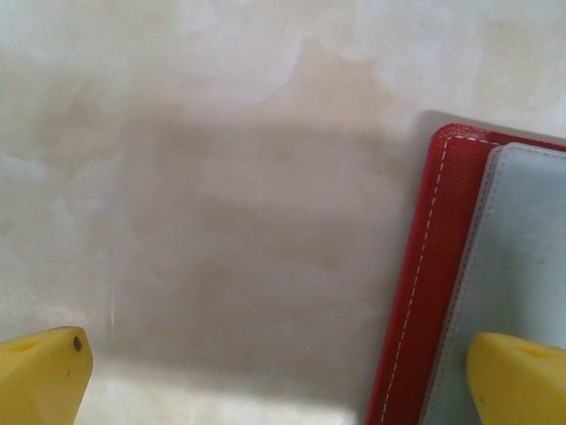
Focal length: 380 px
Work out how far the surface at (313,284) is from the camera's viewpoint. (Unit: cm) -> 10.7 cm
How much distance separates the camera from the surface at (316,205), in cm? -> 10.5 cm
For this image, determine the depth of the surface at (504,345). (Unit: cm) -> 8.3 cm
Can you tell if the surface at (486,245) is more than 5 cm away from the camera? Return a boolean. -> true
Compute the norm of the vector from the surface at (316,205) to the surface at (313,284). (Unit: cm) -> 2.2 cm
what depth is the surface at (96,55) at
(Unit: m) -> 0.106 m
